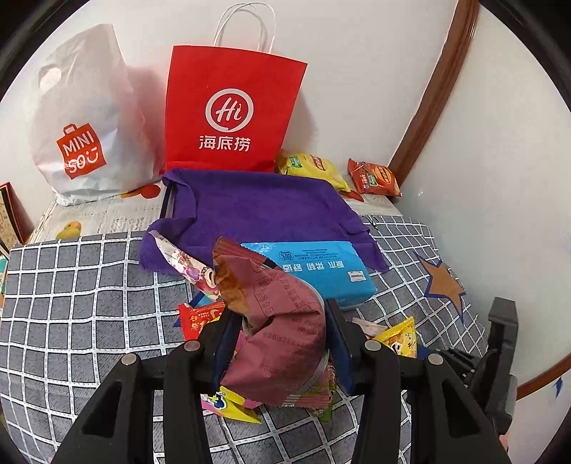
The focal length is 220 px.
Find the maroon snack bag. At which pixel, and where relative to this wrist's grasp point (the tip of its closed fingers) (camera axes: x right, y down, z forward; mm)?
(282,321), offset (1, -3, -40)

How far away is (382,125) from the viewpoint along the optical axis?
53.7 centimetres

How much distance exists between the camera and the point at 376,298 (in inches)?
12.32

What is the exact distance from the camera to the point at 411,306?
0.318 metres

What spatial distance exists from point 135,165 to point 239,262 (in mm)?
358

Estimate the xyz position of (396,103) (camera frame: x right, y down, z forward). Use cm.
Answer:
(34.0, -42.8, 47.8)

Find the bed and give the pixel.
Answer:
(71, 303)

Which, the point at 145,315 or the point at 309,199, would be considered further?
the point at 309,199

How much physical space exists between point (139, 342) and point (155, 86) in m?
0.448

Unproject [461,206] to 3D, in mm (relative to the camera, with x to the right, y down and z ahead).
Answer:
(520, -118, 465)

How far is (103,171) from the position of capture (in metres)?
0.267

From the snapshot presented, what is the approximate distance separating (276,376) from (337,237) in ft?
1.057

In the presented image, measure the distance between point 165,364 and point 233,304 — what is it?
0.042 m

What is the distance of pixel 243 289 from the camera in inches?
3.89

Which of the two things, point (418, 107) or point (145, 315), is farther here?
point (418, 107)

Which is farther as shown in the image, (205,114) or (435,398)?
(205,114)

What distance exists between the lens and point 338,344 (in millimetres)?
81

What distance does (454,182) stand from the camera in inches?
18.86

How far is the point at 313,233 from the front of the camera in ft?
1.219
